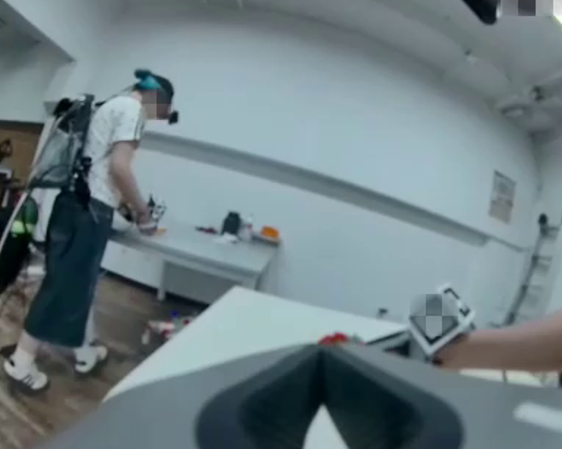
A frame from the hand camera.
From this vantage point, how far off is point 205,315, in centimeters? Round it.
About 41 centimeters.
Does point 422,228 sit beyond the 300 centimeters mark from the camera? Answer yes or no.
No.
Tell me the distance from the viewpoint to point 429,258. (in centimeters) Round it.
About 188 centimeters.
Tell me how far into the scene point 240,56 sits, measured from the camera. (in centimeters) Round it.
About 185 centimeters.
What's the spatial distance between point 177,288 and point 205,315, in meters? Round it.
About 1.80 meters.
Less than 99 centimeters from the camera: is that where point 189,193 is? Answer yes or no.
No.
